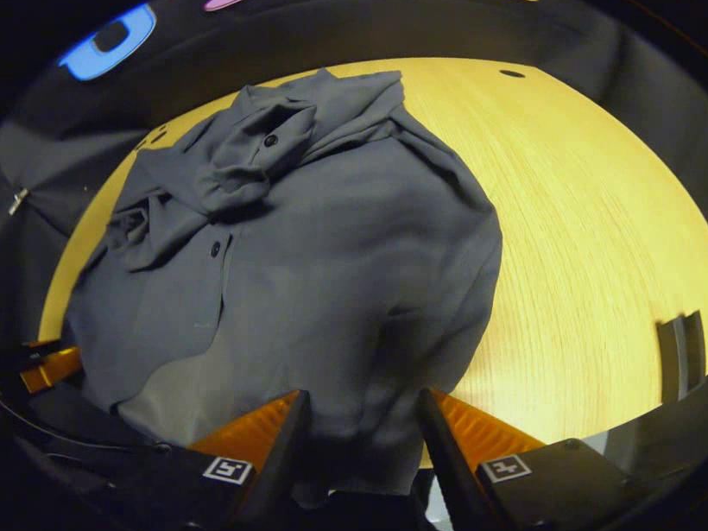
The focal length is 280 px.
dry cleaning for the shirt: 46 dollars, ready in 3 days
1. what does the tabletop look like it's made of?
light wood
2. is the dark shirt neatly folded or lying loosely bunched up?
loosely bunched up
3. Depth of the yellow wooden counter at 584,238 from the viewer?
0.155 metres
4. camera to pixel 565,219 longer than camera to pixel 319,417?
yes
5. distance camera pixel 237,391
0.145 metres
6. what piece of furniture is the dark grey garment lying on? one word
table
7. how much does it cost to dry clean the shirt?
it costs 46 dollars to dry clean the shirt.
